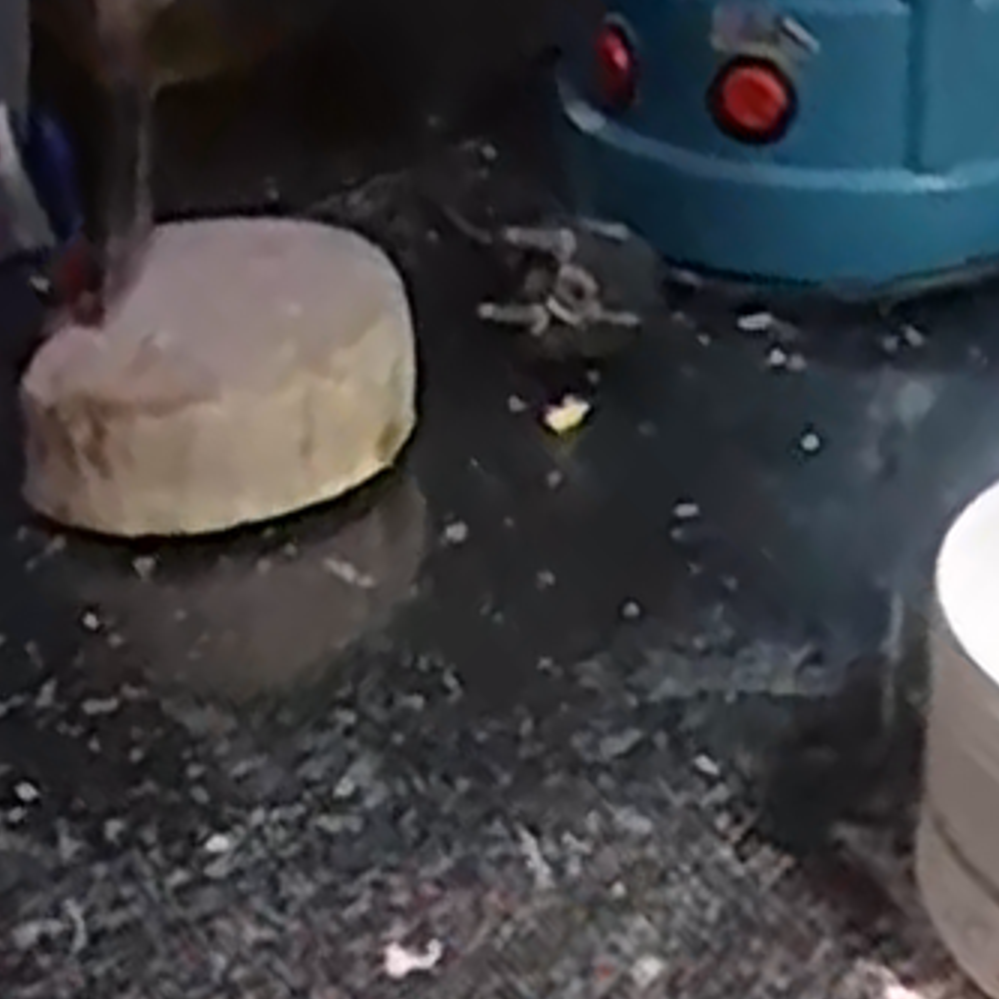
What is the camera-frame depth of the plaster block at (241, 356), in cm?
46.4
